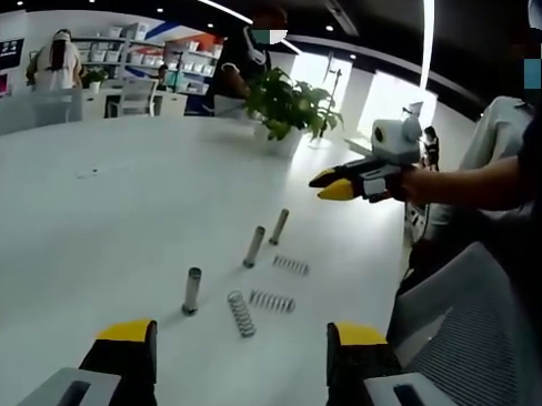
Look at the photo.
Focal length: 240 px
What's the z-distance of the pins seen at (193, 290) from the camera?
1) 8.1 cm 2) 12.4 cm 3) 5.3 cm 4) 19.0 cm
4) 19.0 cm
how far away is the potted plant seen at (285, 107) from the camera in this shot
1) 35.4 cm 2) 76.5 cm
2) 76.5 cm
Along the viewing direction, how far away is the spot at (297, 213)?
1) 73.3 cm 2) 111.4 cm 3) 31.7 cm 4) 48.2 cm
4) 48.2 cm
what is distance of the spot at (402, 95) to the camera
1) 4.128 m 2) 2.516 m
1) 4.128 m
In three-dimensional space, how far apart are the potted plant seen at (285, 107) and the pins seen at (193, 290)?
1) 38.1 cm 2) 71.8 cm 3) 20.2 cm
2) 71.8 cm
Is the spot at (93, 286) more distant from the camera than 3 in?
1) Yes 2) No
1) Yes
